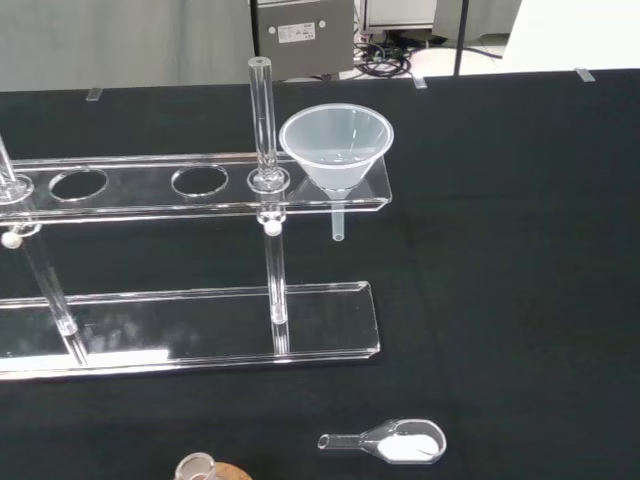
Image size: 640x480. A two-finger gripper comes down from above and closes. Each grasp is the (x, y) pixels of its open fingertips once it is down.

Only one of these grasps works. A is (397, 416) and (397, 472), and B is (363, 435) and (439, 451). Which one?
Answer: A

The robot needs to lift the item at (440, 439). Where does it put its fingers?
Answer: [[398, 476], [402, 414]]

